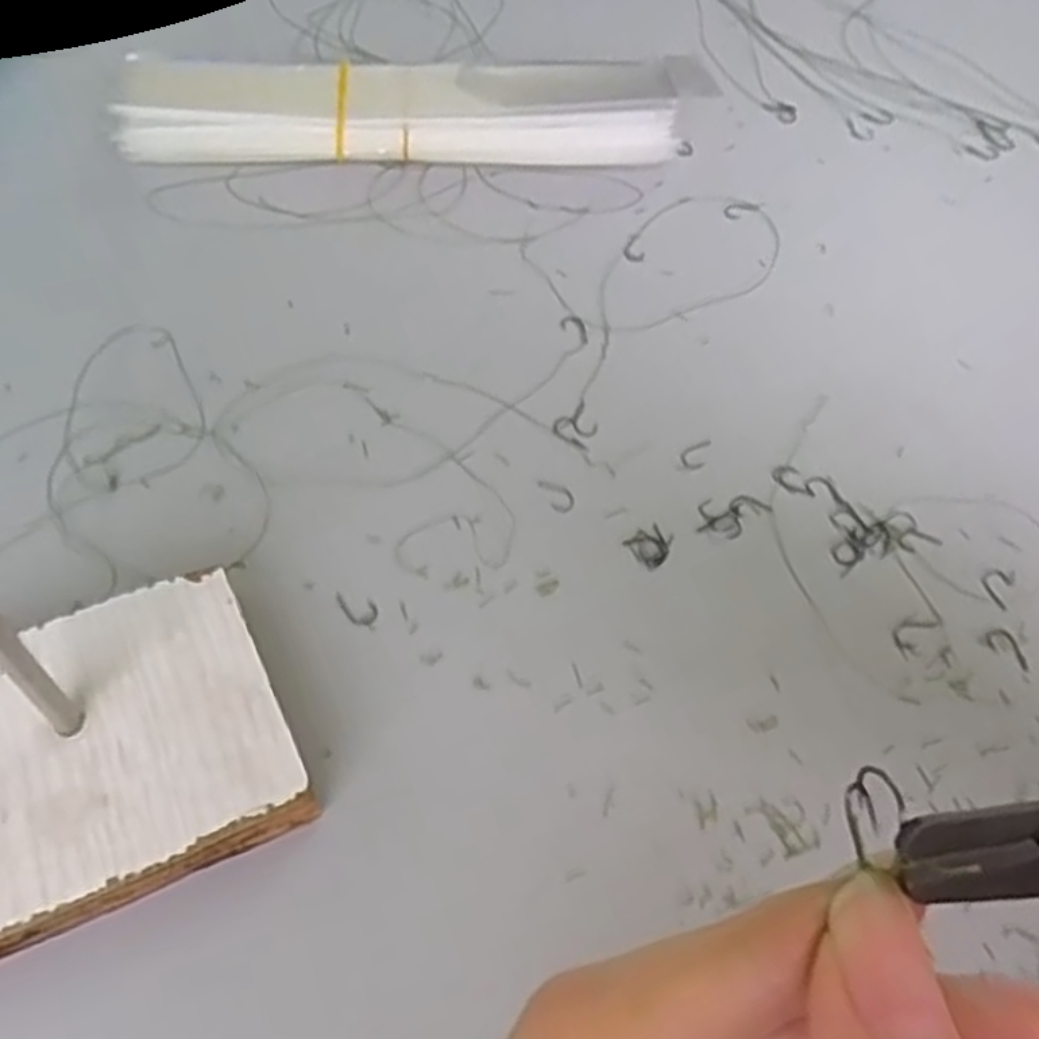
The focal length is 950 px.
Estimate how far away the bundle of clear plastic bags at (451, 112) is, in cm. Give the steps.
Edges: (118, 93), (715, 93)
Physical span: about 22.8 cm
Span in the image = 715 - 118 = 597 px
Distance from the camera = focal length * physical span / span in the image = 950 * 22.8 / 597 = 36.3 cm
